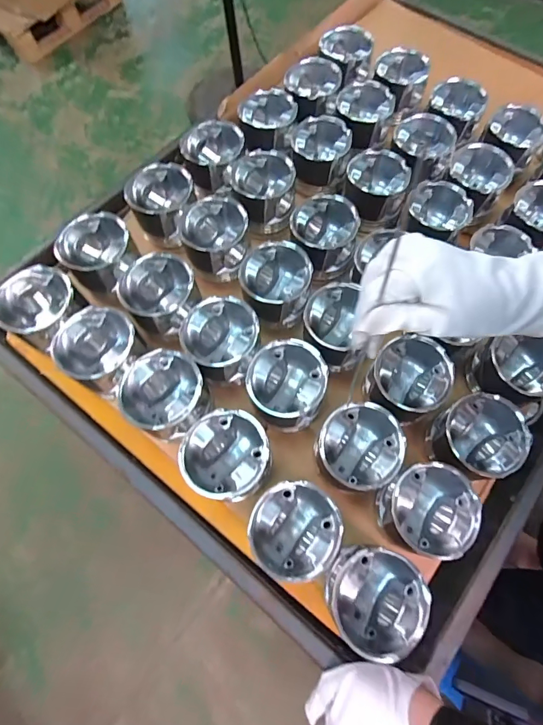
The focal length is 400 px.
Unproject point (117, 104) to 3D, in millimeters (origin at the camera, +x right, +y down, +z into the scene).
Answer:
(-594, -1006, 1628)

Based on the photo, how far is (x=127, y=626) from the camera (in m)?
0.99

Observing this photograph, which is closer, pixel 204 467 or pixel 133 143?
pixel 204 467

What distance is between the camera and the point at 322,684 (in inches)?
16.08

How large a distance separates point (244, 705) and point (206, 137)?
1225 millimetres

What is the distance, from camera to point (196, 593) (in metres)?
1.05

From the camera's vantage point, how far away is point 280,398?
0.50 m

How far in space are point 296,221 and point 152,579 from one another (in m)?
0.95

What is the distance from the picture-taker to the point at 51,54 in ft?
5.70

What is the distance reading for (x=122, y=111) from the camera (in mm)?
1628

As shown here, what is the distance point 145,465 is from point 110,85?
1700 mm

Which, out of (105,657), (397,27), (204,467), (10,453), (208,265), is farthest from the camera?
(10,453)

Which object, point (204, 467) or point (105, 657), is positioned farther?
point (105, 657)

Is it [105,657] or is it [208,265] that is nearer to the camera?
[208,265]

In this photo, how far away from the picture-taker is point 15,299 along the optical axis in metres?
0.54

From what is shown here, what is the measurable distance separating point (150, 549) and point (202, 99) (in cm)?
147.0

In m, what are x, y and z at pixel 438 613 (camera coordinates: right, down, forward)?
(0.192, 0.286, 0.443)

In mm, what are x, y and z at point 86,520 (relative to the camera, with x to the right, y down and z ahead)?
(-485, 419, 1095)

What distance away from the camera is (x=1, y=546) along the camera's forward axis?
42.48 inches

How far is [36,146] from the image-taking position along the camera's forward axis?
5.409ft

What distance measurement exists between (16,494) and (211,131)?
1.07m

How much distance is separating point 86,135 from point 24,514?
135.9 centimetres

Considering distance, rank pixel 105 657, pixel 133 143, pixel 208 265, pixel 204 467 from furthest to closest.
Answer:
pixel 133 143 → pixel 105 657 → pixel 208 265 → pixel 204 467
